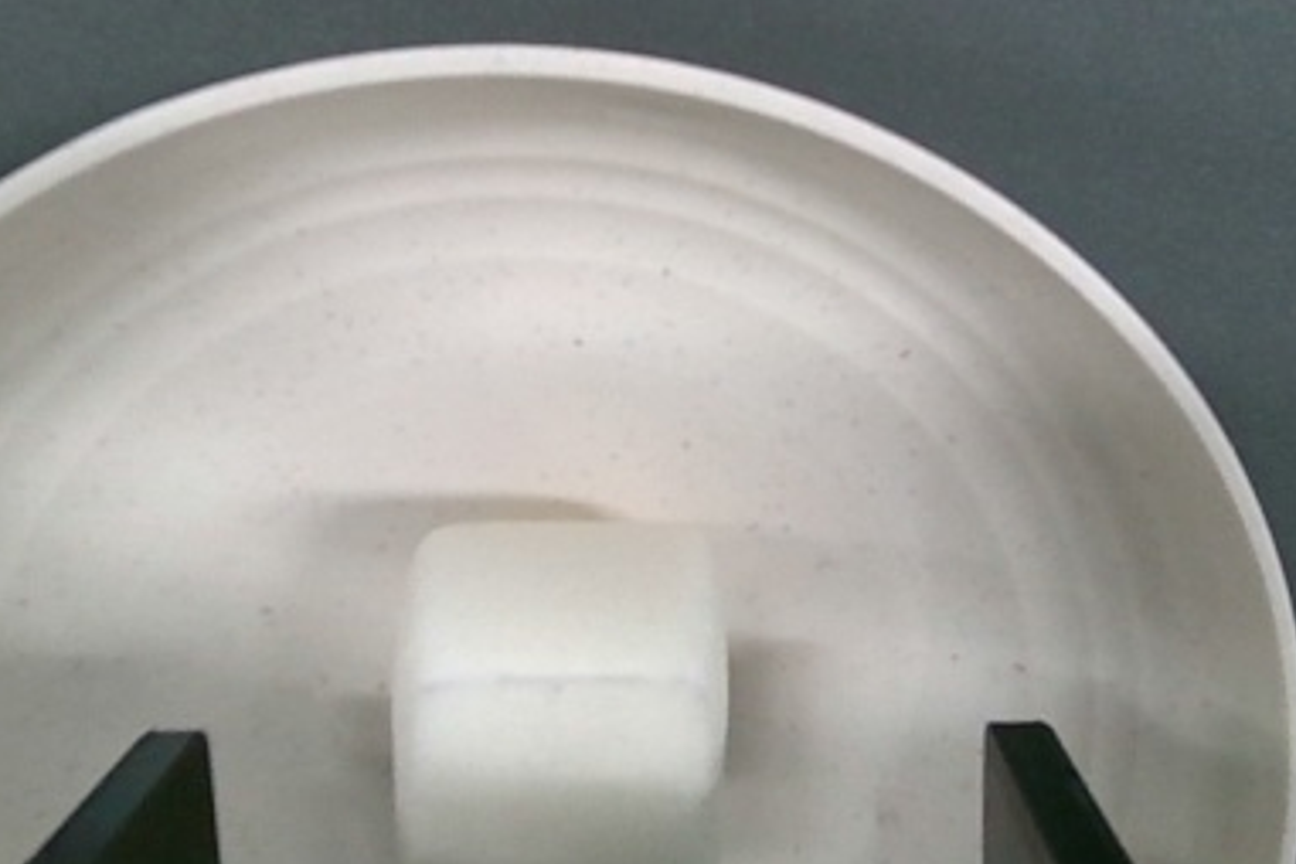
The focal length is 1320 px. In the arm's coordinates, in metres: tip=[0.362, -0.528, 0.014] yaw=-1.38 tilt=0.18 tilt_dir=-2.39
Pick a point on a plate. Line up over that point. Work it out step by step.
Plate: at (950, 369)
Going straight down, the gripper lands at: (604, 812)
Gap right in the image ≈ 0.047 m
Gap up in the image ≈ 0.052 m
Image right, in the arm's axes = (cos(yaw), sin(yaw)) = (cos(-1.38), sin(-1.38)) = (0.190, -0.982)
Image up, in the arm's axes = (-sin(yaw), cos(yaw)) = (0.982, 0.190)
Move = gap right × image right + gap up × image up = 0.047 × (0.190, -0.982) + 0.052 × (0.982, 0.190) = (0.060, -0.036) m
Target = tip + move = (0.362, -0.528) + (0.060, -0.036) = (0.422, -0.564) m
Distance to move = √(0.060² + (-0.036)²) = 0.070 m
Already lined up (within 0.02 m)? 0.070 ≥ 0.02, so no
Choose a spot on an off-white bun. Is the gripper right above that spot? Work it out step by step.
Off-white bun: at (559, 675)
Going straight down, the gripper lands at: (604, 812)
Gap right in the image ≈ -0.005 m
Gap up in the image ≈ 0.028 m
Image right, in the arm's axes = (cos(yaw), sin(yaw)) = (cos(-1.38), sin(-1.38)) = (0.190, -0.982)
Image up, in the arm's axes = (-sin(yaw), cos(yaw)) = (0.982, 0.190)
Move = gap right × image right + gap up × image up = -0.005 × (0.190, -0.982) + 0.028 × (0.982, 0.190) = (0.027, 0.010) m
Target = tip + move = (0.362, -0.528) + (0.027, 0.010) = (0.389, -0.518) m
Distance to move = √(0.027² + 0.010²) = 0.029 m
Lined up (within 0.02 m)? 0.029 ≥ 0.02, so no
